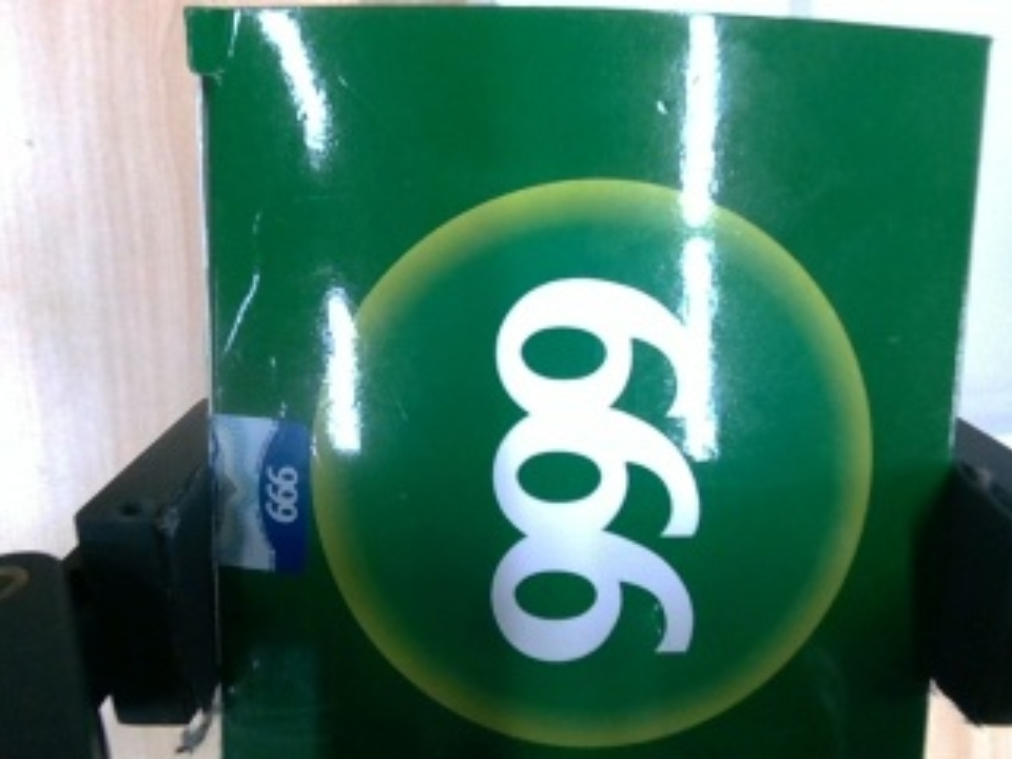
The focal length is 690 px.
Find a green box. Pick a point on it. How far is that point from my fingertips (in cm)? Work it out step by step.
Where the fingertips would meet: pixel (552, 419), depth ≈ 11.2 cm
Green box: pixel (589, 226), depth ≈ 6.7 cm
Ahead = object depth - fingertip depth = 6.7 - 11.2 = -4.5 cm
Right of the fingertips ≈ 0.0 cm
Down from the fingertips ≈ -2.1 cm
Straight-line distance = √(ahead² + right² + down²) = √((-4.5)² + 0.0² + (-2.1)²) = 5.0 cm
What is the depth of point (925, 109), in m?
0.067
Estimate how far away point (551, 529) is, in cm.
7.1
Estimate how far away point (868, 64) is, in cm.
6.5
